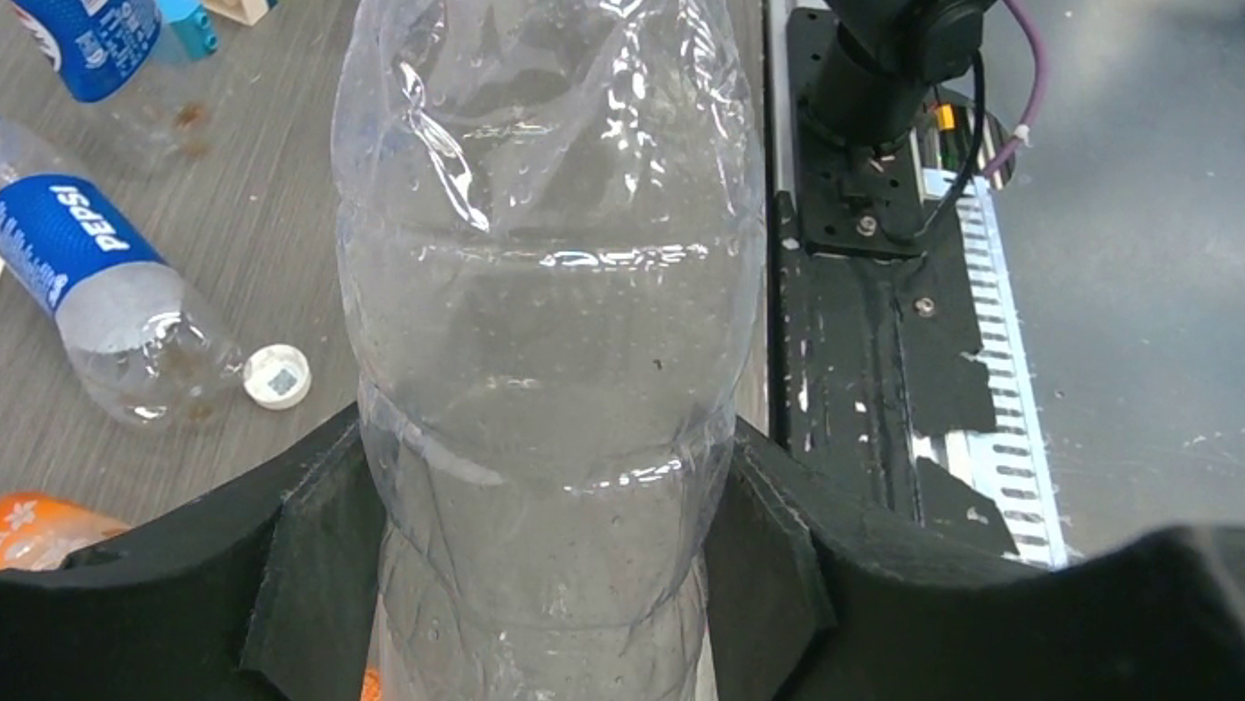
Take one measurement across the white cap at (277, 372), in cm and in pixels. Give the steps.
Real span ≈ 3.1 cm
Edges: (277, 346), (277, 408)
Span in the image = 408 − 346 = 62 px
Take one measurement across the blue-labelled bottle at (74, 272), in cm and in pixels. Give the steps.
Real span ≈ 5.4 cm
Edges: (40, 304), (128, 222)
Span in the image = √((128 − 40)² + (304 − 222)²) = 120 px
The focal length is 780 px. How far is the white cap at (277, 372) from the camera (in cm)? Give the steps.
Depth = focal length × real span ÷ span in the image = 780 × 3.1 ÷ 62 = 39.0 cm
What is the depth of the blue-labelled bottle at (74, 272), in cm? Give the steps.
Depth = focal length × real span ÷ span in the image = 780 × 5.4 ÷ 120 = 35.1 cm
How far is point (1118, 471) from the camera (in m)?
0.375
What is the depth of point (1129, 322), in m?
0.419
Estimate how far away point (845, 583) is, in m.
0.067
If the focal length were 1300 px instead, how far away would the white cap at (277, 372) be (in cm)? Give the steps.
Depth = focal length × real span ÷ span in the image = 1300 × 3.1 ÷ 62 = 65.0 cm
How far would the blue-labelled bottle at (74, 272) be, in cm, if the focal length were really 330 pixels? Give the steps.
Depth = focal length × real span ÷ span in the image = 330 × 5.4 ÷ 120 = 14.9 cm
